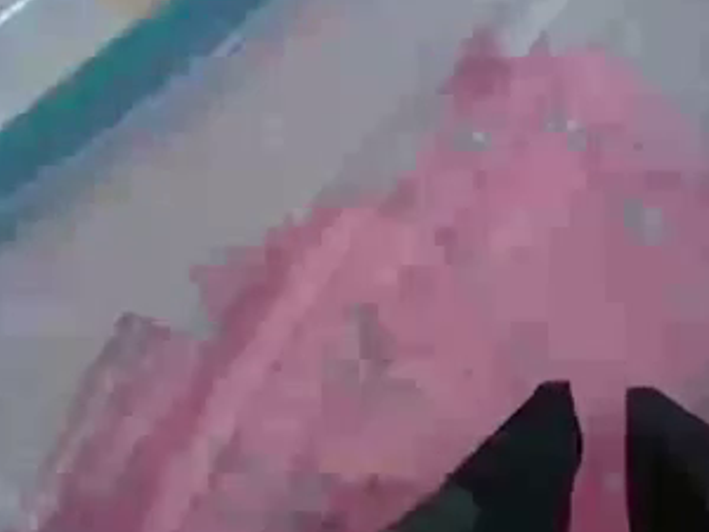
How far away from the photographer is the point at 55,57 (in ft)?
0.698

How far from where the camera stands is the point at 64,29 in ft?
0.707

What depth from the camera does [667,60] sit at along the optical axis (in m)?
0.201

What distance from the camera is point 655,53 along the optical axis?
20.2 cm

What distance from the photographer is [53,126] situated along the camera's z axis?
8.10 inches

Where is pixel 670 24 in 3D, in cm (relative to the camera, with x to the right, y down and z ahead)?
(8.8, -6.8, 20.5)

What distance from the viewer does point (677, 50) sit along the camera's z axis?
0.662ft

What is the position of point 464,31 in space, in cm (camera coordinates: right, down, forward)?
(3.0, -6.3, 20.7)

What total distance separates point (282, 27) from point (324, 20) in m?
0.011

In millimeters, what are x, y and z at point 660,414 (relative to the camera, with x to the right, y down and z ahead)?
(38, 18, 89)

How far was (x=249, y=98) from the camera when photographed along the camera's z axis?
0.669 ft

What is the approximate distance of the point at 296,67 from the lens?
206 mm

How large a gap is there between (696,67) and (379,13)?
0.088 metres

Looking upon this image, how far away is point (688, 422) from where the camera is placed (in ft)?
0.282
